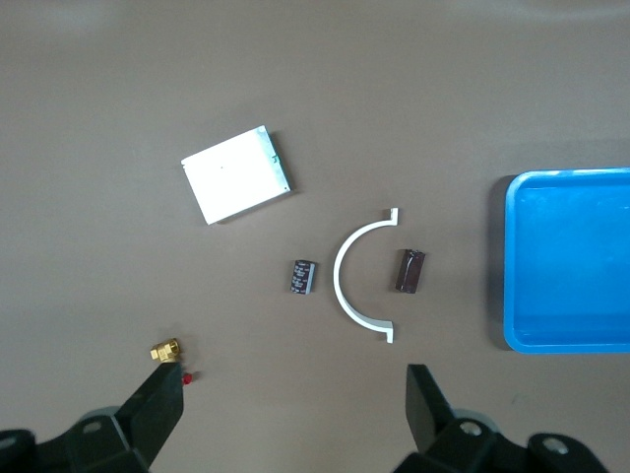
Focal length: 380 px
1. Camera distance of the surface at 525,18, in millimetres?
Its depth is about 539 mm.
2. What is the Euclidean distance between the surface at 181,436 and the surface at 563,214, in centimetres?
It comes to 69.2 cm.
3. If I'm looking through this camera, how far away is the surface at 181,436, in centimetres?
About 62.4 cm.
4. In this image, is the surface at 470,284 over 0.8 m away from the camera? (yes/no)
No
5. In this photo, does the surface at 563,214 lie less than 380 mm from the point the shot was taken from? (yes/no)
No
